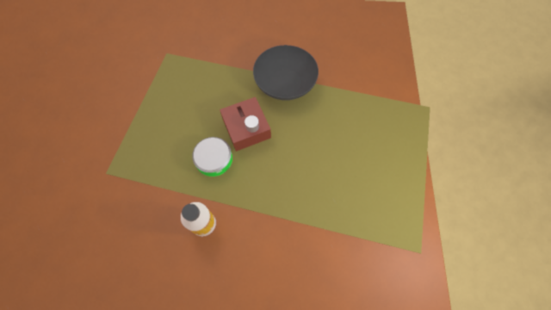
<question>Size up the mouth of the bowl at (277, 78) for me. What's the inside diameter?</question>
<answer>16cm.</answer>
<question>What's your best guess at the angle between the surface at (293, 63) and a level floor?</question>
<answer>36°.</answer>
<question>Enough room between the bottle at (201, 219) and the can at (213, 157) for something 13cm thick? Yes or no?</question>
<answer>No.</answer>
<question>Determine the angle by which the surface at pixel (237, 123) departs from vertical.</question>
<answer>90°.</answer>
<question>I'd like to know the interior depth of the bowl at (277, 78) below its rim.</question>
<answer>4cm.</answer>
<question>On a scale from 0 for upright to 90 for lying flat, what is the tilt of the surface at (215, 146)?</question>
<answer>90°.</answer>
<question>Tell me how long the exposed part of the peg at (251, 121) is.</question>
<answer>2cm.</answer>
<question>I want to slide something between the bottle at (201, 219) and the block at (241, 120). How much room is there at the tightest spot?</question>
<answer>15cm.</answer>
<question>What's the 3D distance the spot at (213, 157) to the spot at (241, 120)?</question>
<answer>11cm.</answer>
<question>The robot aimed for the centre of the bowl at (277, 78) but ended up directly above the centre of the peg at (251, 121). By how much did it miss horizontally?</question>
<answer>17cm.</answer>
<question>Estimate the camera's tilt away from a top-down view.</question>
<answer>24°.</answer>
